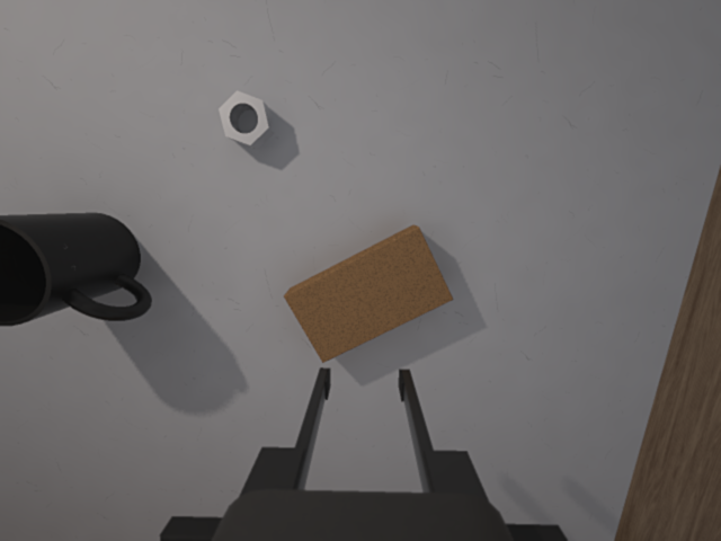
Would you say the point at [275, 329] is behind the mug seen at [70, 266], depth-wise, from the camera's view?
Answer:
yes
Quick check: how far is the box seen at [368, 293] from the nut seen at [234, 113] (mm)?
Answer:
The actual distance between the box seen at [368, 293] and the nut seen at [234, 113] is close to 167 mm.
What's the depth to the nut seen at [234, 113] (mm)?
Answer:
In camera coordinates, the nut seen at [234, 113] has a depth of 232 mm.
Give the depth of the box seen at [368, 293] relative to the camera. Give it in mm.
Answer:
The z-distance from the camera to the box seen at [368, 293] is 244 mm.
